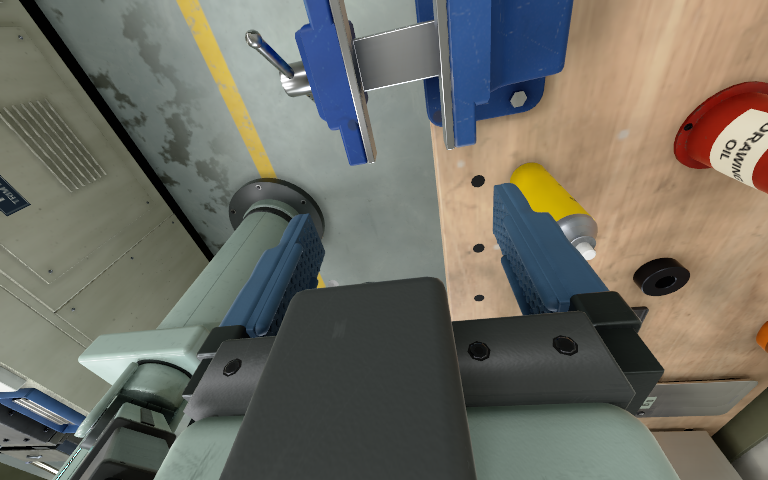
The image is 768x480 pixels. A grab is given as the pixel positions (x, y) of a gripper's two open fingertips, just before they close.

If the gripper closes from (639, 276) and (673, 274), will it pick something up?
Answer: No

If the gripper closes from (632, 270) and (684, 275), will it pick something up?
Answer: Yes

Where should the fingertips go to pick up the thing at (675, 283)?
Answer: [[629, 288], [686, 258]]

